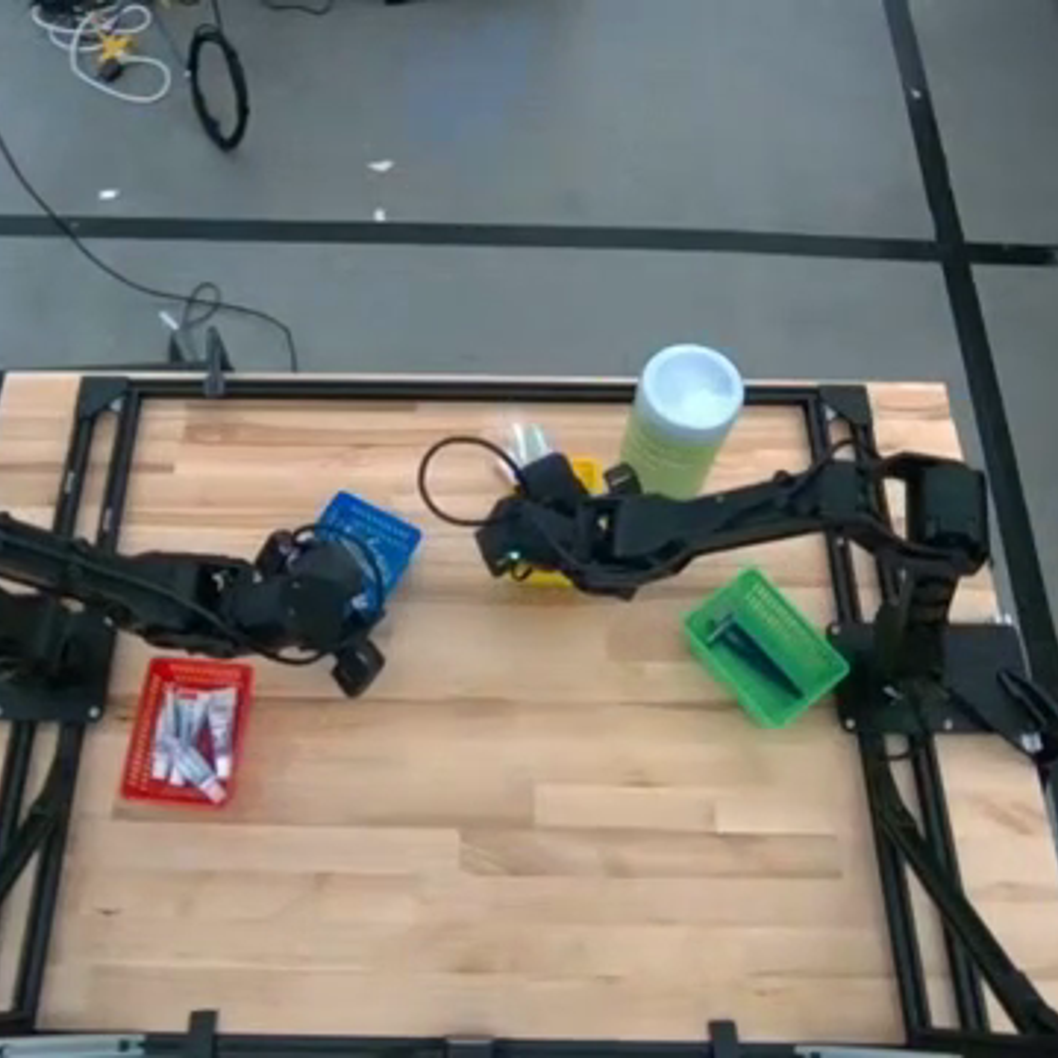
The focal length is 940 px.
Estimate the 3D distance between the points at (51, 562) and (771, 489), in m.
0.568
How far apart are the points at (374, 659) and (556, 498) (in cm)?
24.3
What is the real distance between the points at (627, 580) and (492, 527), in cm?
14.0
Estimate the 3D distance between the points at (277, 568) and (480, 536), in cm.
21.0
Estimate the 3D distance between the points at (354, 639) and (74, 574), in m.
0.260
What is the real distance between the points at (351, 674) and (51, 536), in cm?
29.4
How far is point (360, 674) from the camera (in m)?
0.871
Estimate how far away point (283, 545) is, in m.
0.931
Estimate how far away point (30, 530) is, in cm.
72.0
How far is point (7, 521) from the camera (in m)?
0.710
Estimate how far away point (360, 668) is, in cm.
87.0
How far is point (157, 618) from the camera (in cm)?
76.0
